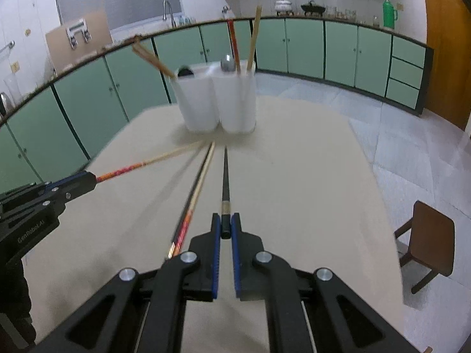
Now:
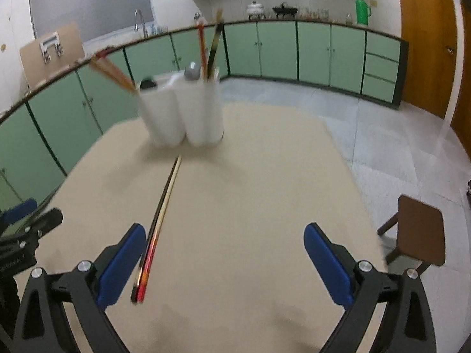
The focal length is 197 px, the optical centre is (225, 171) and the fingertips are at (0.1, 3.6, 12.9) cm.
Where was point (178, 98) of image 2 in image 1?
[215, 87]
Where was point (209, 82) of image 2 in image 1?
[248, 74]
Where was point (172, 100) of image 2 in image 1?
[209, 88]
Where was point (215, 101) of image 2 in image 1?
[251, 92]
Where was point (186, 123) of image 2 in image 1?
[221, 111]
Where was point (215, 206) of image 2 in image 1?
[248, 190]
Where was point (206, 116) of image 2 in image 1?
[241, 106]
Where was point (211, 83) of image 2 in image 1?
[249, 74]
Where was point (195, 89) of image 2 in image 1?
[231, 80]
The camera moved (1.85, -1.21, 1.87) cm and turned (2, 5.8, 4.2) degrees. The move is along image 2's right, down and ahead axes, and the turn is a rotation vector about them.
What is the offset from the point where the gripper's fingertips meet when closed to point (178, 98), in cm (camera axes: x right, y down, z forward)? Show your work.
Same point in image 1: (215, 87)
Lens distortion: too large to triangulate
Depth ≈ 29.1 cm
Right of the camera ≈ -7.4 cm
Down from the camera ≈ -11.6 cm
From the fingertips = (right, down, depth) − fingertips = (-7.4, -11.6, 29.1) − (0.1, 3.6, 12.9) = (-7.5, -15.2, 16.2) cm
Would the fingertips close on that exact spot? no
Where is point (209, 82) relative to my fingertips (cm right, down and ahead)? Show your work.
Same point in image 1: (248, 74)
Lens distortion: too large to triangulate
Depth ≈ 27.1 cm
Right of the camera ≈ -2.3 cm
Down from the camera ≈ -13.3 cm
From the fingertips = (right, down, depth) − fingertips = (-2.3, -13.3, 27.1) − (0.1, 3.6, 12.9) = (-2.4, -16.9, 14.2) cm
Would the fingertips close on that exact spot? no
